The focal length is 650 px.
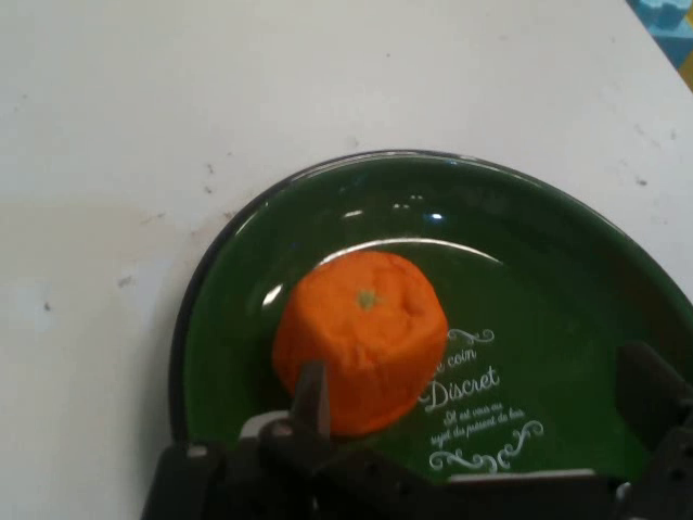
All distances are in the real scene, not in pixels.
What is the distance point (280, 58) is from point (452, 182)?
0.138m

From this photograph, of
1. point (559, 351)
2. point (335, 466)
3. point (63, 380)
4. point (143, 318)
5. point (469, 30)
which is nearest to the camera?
point (335, 466)

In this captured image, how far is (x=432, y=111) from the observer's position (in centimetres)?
38.4

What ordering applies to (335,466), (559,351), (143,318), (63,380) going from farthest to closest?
1. (559,351)
2. (143,318)
3. (63,380)
4. (335,466)

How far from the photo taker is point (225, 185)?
12.48 inches

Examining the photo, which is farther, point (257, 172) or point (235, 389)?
point (257, 172)

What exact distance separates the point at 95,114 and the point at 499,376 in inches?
9.02

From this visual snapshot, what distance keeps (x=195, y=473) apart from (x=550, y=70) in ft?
1.292

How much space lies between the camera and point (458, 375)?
27.8cm

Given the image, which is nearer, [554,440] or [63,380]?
[63,380]

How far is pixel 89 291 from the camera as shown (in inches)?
10.56

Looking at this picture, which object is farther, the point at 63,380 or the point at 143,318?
the point at 143,318

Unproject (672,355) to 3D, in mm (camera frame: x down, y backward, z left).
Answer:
(41, -286, -141)

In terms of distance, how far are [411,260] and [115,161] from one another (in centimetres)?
14.7

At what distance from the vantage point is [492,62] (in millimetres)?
427

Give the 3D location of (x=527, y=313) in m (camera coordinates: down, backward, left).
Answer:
(0.025, -0.306, -0.084)

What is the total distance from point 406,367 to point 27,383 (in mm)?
137

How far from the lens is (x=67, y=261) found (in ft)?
0.901

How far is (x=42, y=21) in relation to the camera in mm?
358

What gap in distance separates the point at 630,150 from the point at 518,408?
207 mm

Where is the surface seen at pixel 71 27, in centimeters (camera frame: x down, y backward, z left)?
(-12.6, -36.0, 14.9)

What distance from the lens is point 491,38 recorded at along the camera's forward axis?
443 millimetres

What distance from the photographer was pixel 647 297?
29.8cm
